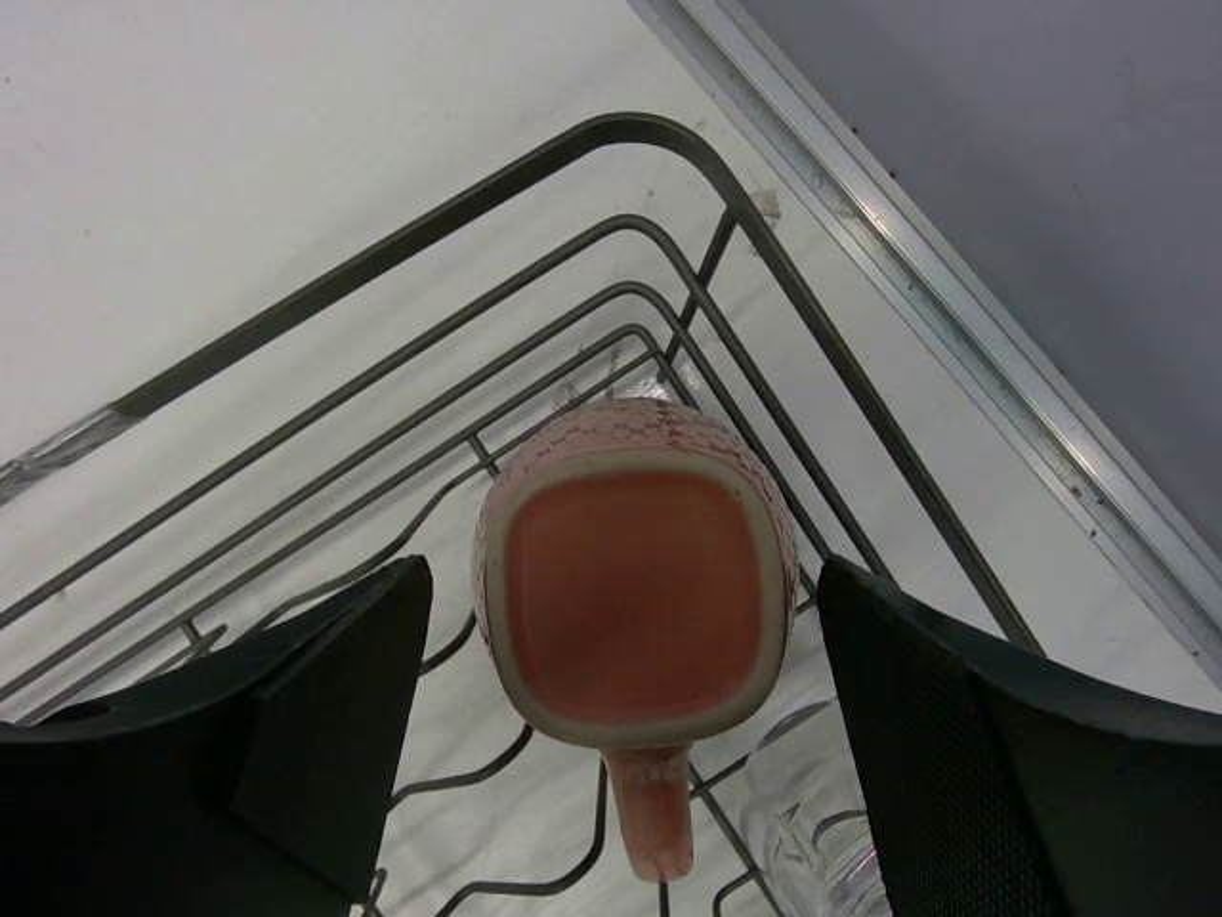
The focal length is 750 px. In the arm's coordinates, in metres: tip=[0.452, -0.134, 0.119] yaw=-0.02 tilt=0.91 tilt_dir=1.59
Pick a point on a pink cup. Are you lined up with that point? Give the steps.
Pink cup: at (636, 593)
Going straight down, the gripper lands at: (619, 560)
Offset right in the image ≈ 0.004 m
Offset up in the image ≈ -0.004 m
Image right, in the arm's axes = (cos(yaw), sin(yaw)) = (cos(-0.02), sin(-0.02)) = (1.000, -0.020)
Image up, in the arm's axes = (-sin(yaw), cos(yaw)) = (0.020, 1.000)
Move = offset right × image right + offset up × image up = 0.004 × (1.000, -0.020) + (-0.004) × (0.020, 1.000) = (0.004, -0.004) m
New position = tip + move = (0.452, -0.134) + (0.004, -0.004) = (0.456, -0.138) m
Distance to move = √(0.004² + (-0.004)²) = 0.006 m
Lined up (within 0.02 m)? 0.006 < 0.02, so yes
